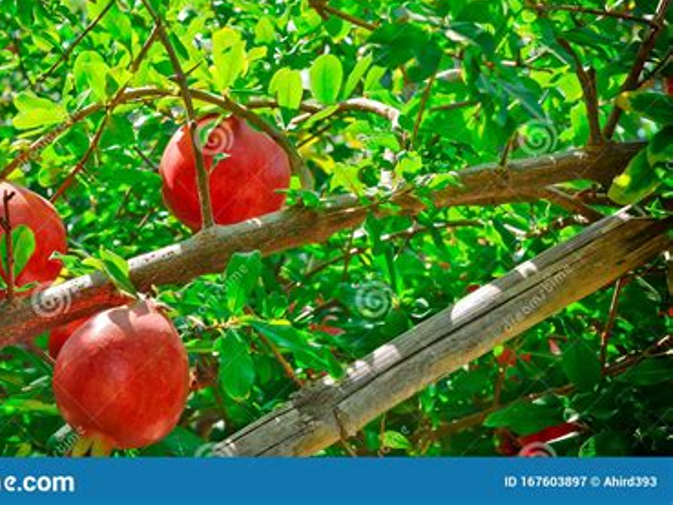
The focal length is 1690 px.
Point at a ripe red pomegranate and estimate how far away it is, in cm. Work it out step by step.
Location: (123, 378)
Endpoints: (101, 443), (148, 303)
Span in the image = √((148 - 101)² + (443 - 303)²) = 148 px
Actual span ≈ 9.4 cm
Distance from the camera = focal length × actual span / span in the image = 1690 × 9.4 / 148 = 107.3 cm
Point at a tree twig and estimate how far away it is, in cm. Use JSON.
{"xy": [186, 112], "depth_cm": 118.9}
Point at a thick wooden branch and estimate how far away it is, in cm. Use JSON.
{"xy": [219, 252], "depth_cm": 115.1}
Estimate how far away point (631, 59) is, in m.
1.195
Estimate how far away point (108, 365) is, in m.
1.065
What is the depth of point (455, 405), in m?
1.394
